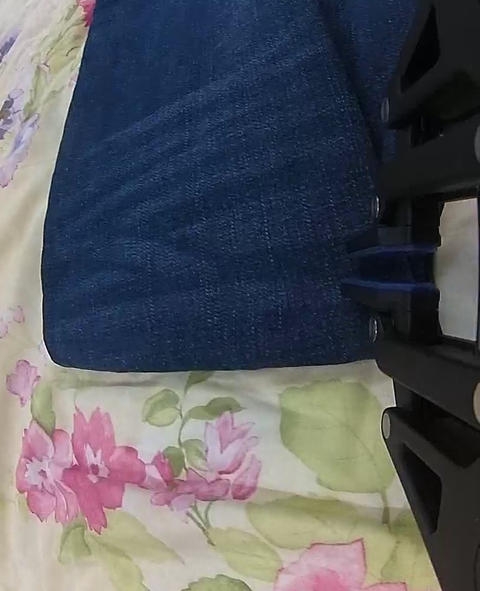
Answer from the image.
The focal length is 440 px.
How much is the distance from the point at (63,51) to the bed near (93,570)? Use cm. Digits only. 42.4
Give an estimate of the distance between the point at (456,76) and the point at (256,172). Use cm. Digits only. 12.1
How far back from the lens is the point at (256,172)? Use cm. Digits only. 17.9
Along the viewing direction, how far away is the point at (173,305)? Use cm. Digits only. 19.4
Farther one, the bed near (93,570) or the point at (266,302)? bed near (93,570)
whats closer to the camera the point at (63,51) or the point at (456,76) point at (456,76)
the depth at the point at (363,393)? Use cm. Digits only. 14.4
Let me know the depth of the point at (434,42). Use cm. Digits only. 7.2
